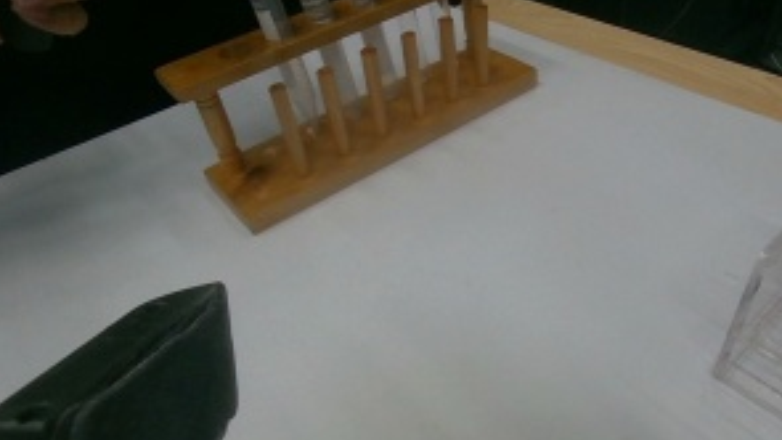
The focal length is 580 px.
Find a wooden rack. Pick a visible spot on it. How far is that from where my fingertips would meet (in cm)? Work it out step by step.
Where the fingertips would meet: pixel (500, 305), depth ≈ 11.2 cm
Wooden rack: pixel (274, 176), depth ≈ 36.1 cm
Ahead = object depth - fingertip depth = 36.1 - 11.2 = 24.9 cm
Right of the fingertips ≈ -12.2 cm
Down from the fingertips ≈ -6.6 cm
Straight-line distance = sqrt(ahead^2 + right^2 + down^2) = sqrt(24.9^2 + (-12.2)^2 + (-6.6)^2) = 28.5 cm
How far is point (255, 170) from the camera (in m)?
0.366
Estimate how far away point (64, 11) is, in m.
0.309
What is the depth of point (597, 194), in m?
0.345
